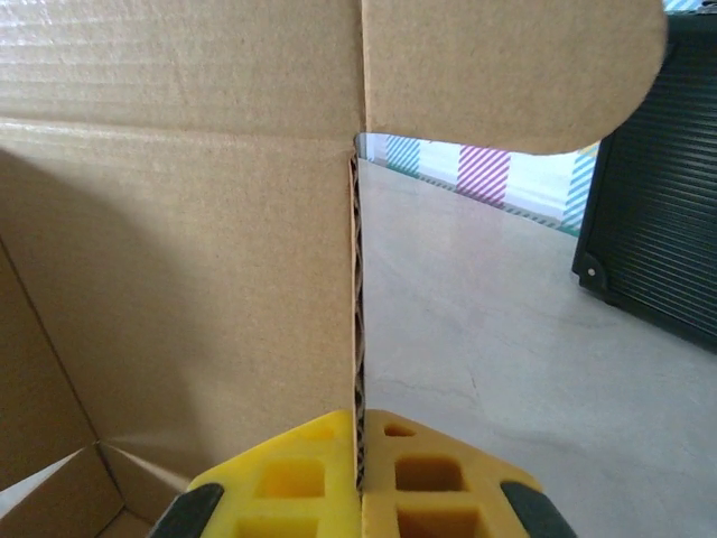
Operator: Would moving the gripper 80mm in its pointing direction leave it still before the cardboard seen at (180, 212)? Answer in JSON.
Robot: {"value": false}
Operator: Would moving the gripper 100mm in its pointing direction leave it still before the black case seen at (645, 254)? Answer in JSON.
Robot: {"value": true}
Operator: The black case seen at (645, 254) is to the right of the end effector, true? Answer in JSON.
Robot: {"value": true}
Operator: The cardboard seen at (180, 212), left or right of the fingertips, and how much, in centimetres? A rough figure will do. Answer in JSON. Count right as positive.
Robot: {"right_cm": -4}
